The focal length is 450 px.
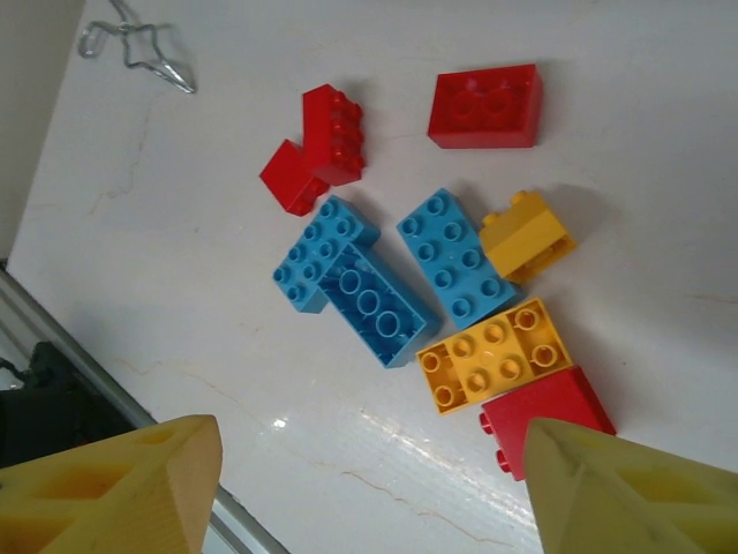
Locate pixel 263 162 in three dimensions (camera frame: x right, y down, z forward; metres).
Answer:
(-0.073, -0.081, 0.318)

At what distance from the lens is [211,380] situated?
0.321 m

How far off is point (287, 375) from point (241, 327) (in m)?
0.053

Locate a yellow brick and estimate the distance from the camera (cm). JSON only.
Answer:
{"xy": [496, 356], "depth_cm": 19.7}

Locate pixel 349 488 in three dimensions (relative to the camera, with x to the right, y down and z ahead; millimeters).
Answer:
(-9, 118, 251)

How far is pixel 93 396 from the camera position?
0.389 meters

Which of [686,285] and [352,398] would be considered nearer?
[686,285]

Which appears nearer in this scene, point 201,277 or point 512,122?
point 512,122

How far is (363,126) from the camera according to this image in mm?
274

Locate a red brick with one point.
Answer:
[550,412]

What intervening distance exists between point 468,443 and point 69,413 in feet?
1.110

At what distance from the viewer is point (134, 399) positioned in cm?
37.3

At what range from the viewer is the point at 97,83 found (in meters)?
0.465

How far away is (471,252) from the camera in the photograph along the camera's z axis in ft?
0.680

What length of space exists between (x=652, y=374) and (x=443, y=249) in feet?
0.331

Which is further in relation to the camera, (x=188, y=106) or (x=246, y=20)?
(x=188, y=106)

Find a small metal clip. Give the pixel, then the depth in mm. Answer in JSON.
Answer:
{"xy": [138, 46], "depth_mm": 426}

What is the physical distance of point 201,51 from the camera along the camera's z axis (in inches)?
14.71

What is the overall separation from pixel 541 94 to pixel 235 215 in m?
0.214

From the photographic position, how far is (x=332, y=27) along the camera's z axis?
0.298 m
